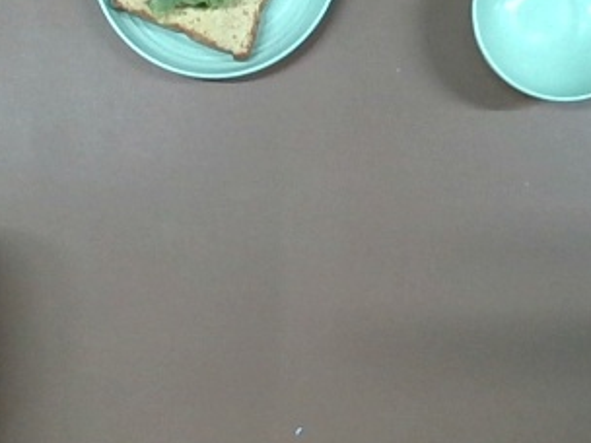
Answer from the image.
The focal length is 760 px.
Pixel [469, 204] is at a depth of 62.3 cm.
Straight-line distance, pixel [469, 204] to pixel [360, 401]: 18.5 cm.
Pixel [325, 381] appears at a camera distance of 63.4 cm.
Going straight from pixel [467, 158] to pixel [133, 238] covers 28.1 cm.
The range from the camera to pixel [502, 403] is 63.6 cm.
